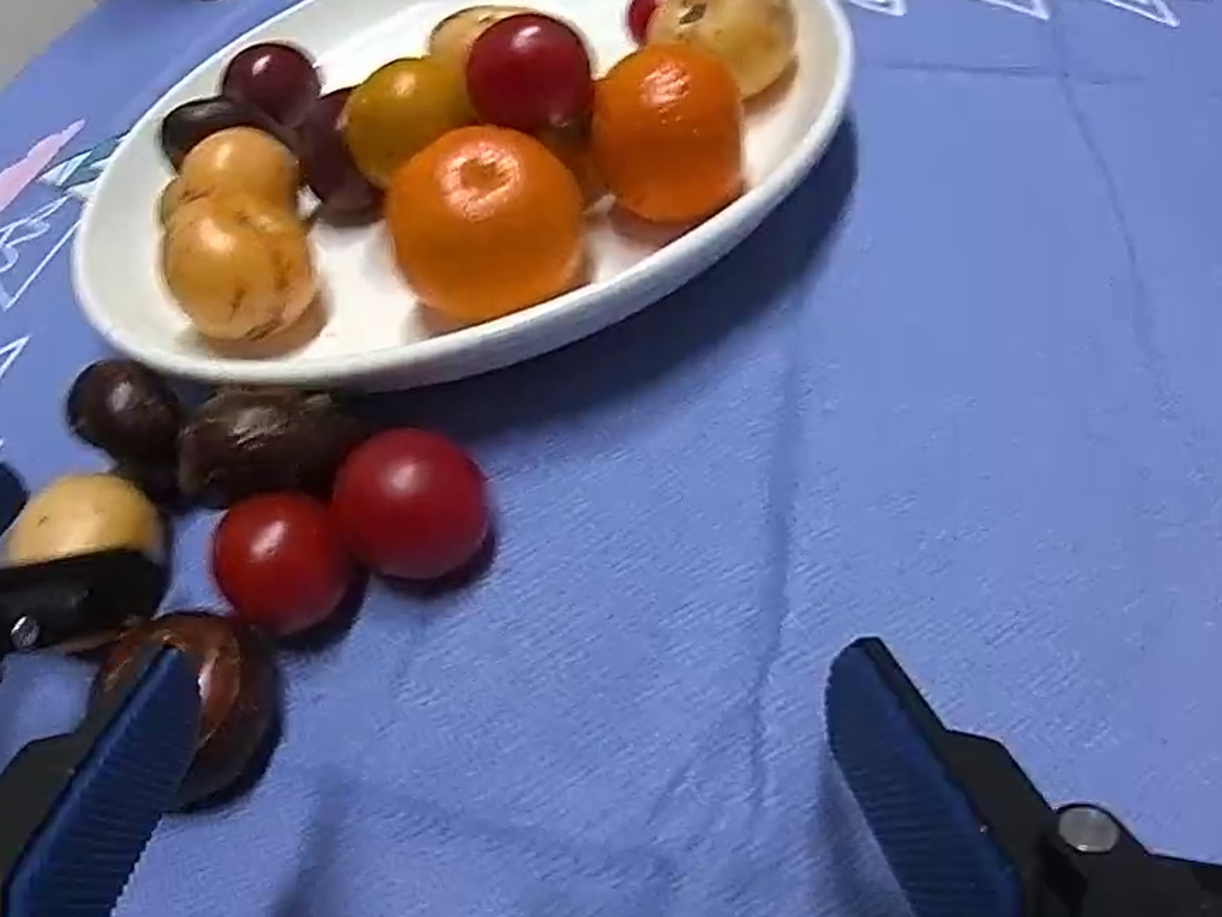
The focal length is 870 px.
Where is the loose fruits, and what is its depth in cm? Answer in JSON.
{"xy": [405, 501], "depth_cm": 16.6}
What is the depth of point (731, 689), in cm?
14.8
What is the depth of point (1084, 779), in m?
0.115
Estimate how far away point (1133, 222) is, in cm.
18.9
